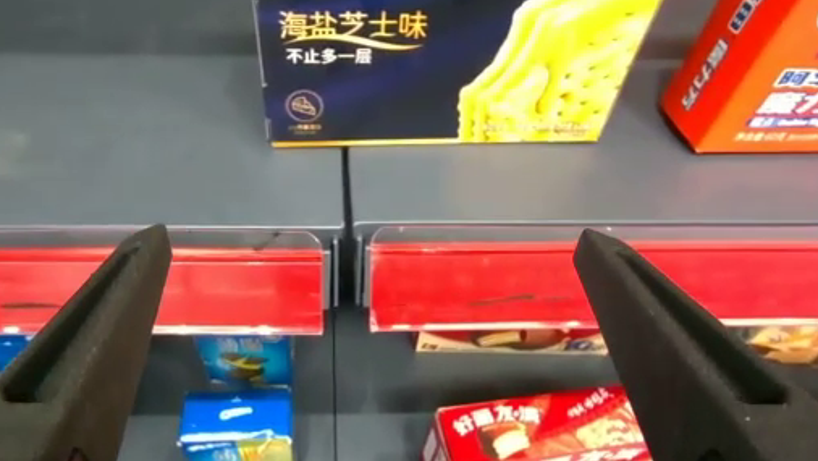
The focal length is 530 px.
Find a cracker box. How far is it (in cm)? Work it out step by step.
Location: (414, 55)
Opposite edges: (261, 58), (632, 58)
Apparent size = 632 − 261 = 371 px
Physical size ≈ 15.9 cm
Distance = focal length × physical size / apparent size = 530 × 15.9 / 371 = 22.7 cm
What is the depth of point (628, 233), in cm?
22.2
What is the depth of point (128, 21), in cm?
32.8
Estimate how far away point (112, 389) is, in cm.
9.0
